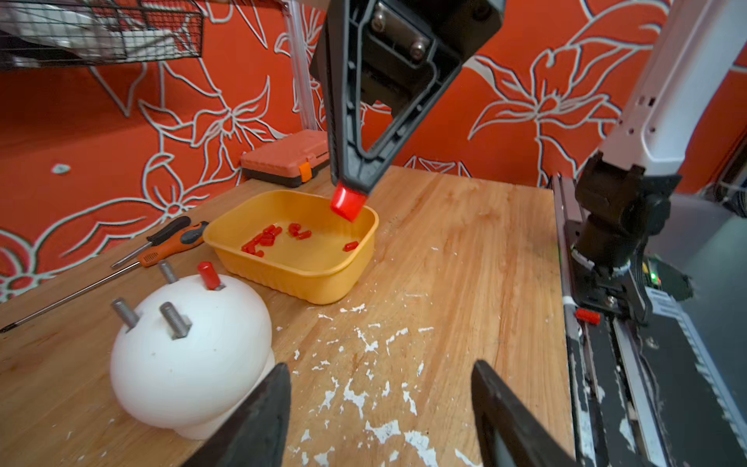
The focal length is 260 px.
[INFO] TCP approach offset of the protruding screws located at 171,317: 7.5 centimetres
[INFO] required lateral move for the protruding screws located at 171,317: left
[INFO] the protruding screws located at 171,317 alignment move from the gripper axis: left 14.5 centimetres; down 4.9 centimetres
